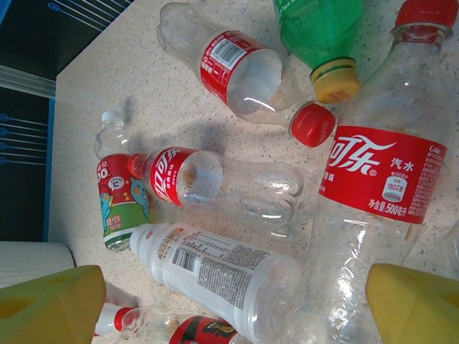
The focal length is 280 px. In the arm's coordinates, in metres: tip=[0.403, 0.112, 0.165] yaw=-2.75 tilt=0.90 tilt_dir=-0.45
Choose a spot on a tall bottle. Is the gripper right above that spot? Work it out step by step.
Tall bottle: pixel (380, 172)
Where the gripper would land: (341, 252)
Gap right in the image ≈ 0.027 m
Gap up in the image ≈ 0.044 m
Image right, in the arm's axes = (cos(yaw), sin(yaw)) = (cos(-2.75), sin(-2.75)) = (-0.924, -0.382)
Image up, in the arm's axes = (-sin(yaw), cos(yaw)) = (0.382, -0.924)
Move = gap right × image right + gap up × image up = 0.027 × (-0.924, -0.382) + 0.044 × (0.382, -0.924) = (-0.008, -0.051) m
Goal = tip + move = (0.403, 0.112) + (-0.008, -0.051) = (0.395, 0.061) m
Distance to move = √((-0.008)² + (-0.051)²) = 0.052 m
Lined up (within 0.02 m)? 0.052 ≥ 0.02, so no
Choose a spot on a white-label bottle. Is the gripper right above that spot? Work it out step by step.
White-label bottle: pixel (215, 272)
Where the gripper would land: (341, 252)
Gap right in the image ≈ -0.096 m
Gap up in the image ≈ -0.020 m
Image right, in the arm's axes = (cos(yaw), sin(yaw)) = (cos(-2.75), sin(-2.75)) = (-0.924, -0.382)
Image up, in the arm's axes = (-sin(yaw), cos(yaw)) = (0.382, -0.924)
Move = gap right × image right + gap up × image up = -0.096 × (-0.924, -0.382) + (-0.020) × (0.382, -0.924) = (0.081, 0.055) m
Goal = tip + move = (0.403, 0.112) + (0.081, 0.055) = (0.484, 0.167) m
Distance to move = √(0.081² + 0.055²) = 0.098 m
Lined up (within 0.02 m)? 0.098 ≥ 0.02, so no
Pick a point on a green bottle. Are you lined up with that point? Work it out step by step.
Green bottle: pixel (323, 29)
Where the gripper would land: (341, 252)
Gap right in the image ≈ -0.002 m
Gap up in the image ≈ 0.150 m
Image right, in the arm's axes = (cos(yaw), sin(yaw)) = (cos(-2.75), sin(-2.75)) = (-0.924, -0.382)
Image up, in the arm's axes = (-sin(yaw), cos(yaw)) = (0.382, -0.924)
Move = gap right × image right + gap up × image up = -0.002 × (-0.924, -0.382) + 0.150 × (0.382, -0.924) = (0.059, -0.138) m
Goal = tip + move = (0.403, 0.112) + (0.059, -0.138) = (0.462, -0.026) m
Distance to move = √(0.059² + (-0.138)²) = 0.150 m
Lined up (within 0.02 m)? 0.150 ≥ 0.02, so no
